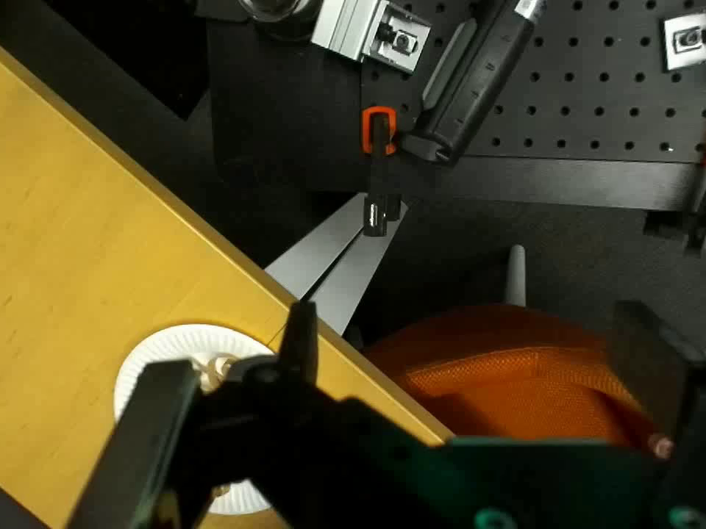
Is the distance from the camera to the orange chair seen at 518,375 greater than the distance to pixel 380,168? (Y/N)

Y

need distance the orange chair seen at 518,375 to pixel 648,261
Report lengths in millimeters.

About 740 mm.

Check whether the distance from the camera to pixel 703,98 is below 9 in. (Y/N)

N

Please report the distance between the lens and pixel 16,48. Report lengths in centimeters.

134.6 cm, roughly.

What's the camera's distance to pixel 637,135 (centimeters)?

Looks like 41.0 cm.

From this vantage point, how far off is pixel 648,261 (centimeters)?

That's 116.6 cm.

